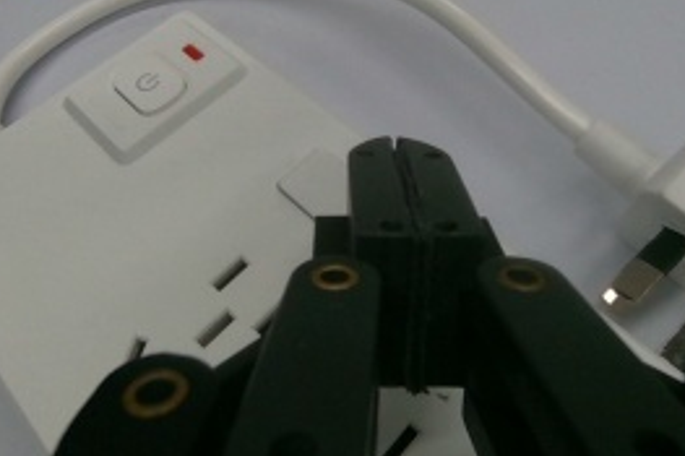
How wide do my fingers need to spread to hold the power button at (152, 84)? 0.6 inches
